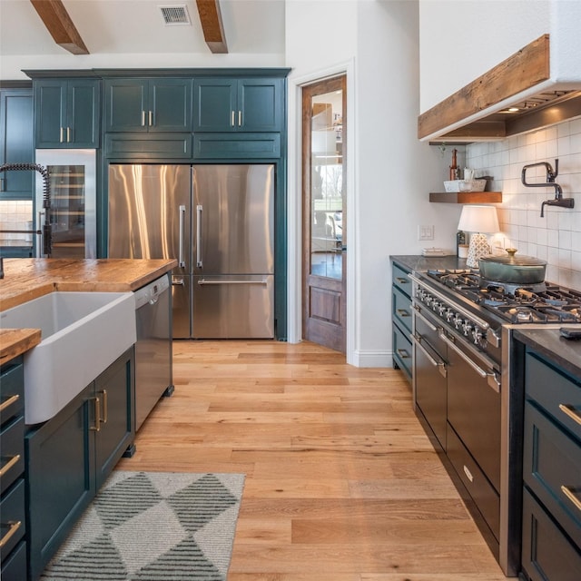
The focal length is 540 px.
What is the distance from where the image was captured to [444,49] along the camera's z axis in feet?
9.48

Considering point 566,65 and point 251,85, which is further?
point 251,85

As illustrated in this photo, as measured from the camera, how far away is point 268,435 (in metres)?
3.05

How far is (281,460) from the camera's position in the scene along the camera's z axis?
8.97 feet

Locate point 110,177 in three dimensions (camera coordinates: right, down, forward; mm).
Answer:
(-1731, -1086, 5195)

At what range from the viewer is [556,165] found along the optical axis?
269 cm

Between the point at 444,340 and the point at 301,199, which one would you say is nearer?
the point at 444,340

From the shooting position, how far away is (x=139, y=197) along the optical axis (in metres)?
5.17

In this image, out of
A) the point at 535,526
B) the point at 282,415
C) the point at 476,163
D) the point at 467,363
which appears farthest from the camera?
the point at 476,163

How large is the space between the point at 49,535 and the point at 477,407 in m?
1.57

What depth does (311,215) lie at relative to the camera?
4.96 metres

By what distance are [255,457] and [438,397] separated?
3.20ft

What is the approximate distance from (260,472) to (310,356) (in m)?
2.16

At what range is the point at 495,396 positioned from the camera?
187 cm

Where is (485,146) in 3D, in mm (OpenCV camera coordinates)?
(1377, -1018, 3826)

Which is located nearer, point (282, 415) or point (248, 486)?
point (248, 486)

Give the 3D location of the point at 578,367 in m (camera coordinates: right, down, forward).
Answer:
(0.70, 0.19, 1.32)

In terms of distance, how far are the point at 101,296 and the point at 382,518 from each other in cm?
166

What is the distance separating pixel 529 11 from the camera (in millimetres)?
1845

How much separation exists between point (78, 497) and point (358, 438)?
152cm

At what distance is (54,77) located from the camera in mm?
5172

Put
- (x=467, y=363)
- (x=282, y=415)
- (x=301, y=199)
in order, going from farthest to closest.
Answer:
(x=301, y=199)
(x=282, y=415)
(x=467, y=363)

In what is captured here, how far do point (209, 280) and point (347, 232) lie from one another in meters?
1.51
